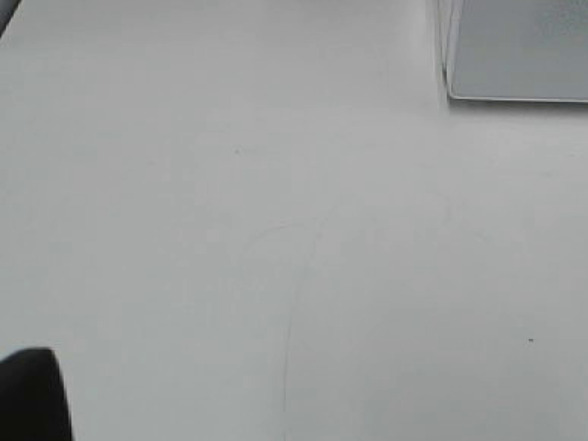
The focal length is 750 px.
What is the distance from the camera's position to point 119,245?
469 mm

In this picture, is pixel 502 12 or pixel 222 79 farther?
pixel 222 79

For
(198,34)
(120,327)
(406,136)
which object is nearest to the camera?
(120,327)

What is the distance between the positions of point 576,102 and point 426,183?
0.425 feet

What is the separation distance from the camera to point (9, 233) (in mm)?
480

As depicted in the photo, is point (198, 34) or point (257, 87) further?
point (198, 34)

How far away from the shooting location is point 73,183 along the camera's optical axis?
506 millimetres

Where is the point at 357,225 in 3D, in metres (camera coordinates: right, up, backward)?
(0.040, -0.003, -0.468)

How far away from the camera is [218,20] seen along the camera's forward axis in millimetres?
619

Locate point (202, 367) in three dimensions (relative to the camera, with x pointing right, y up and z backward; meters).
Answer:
(-0.049, -0.079, -0.409)

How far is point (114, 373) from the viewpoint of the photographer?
0.410m

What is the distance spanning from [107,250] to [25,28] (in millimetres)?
251

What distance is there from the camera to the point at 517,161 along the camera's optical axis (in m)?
0.497

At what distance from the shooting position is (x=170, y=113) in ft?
1.797

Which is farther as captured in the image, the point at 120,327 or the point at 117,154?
the point at 117,154

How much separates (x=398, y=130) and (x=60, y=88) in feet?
0.819

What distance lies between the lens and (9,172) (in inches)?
20.30

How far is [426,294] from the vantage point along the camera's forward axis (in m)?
0.431

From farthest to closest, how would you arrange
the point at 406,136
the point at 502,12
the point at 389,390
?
the point at 406,136
the point at 502,12
the point at 389,390

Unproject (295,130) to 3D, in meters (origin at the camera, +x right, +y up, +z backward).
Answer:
(0.001, 0.063, -0.529)

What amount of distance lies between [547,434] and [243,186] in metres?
0.243

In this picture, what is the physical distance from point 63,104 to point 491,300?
335 millimetres

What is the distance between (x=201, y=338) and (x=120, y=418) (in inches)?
2.31
